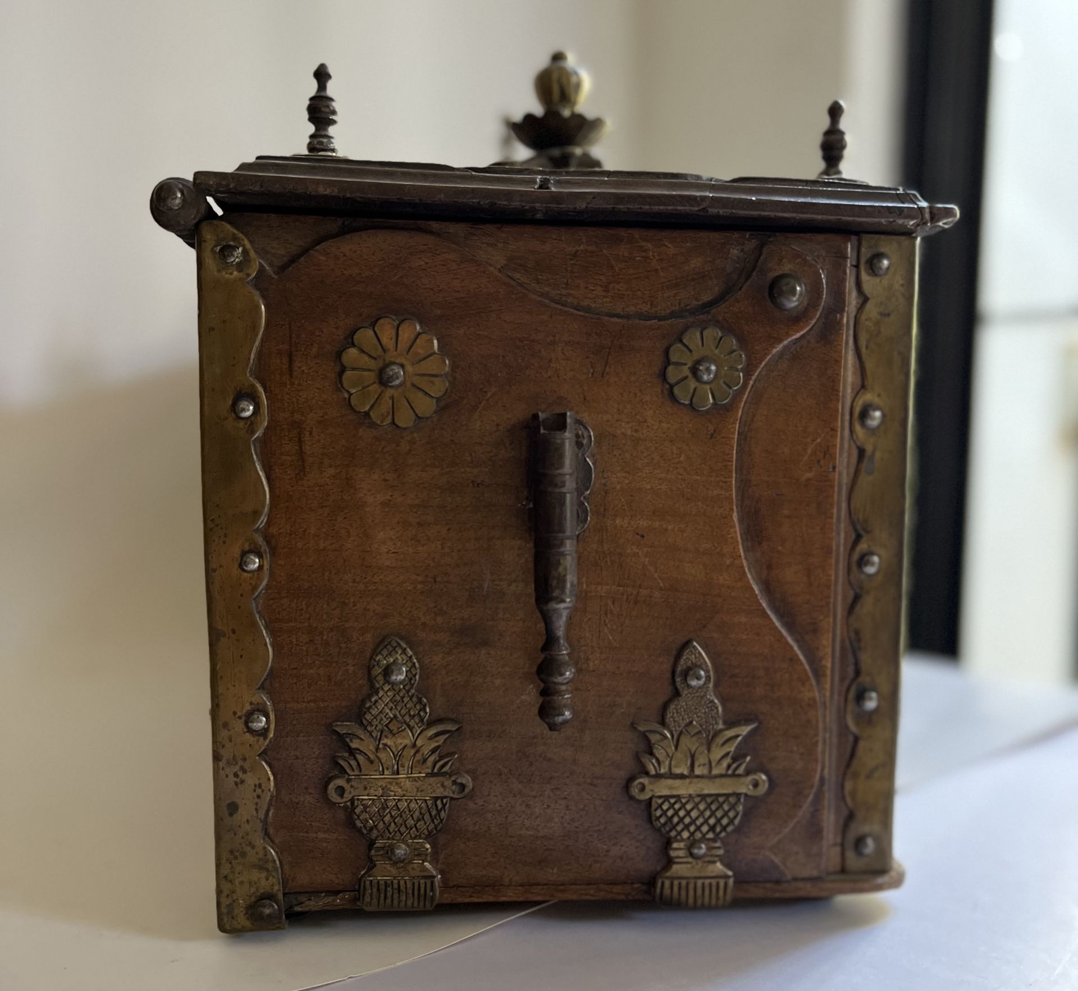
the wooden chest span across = 177 mm
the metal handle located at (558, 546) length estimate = 68 mm
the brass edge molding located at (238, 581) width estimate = 13 mm
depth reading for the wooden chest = 334 mm
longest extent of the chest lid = 169 mm
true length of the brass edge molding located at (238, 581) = 151 mm
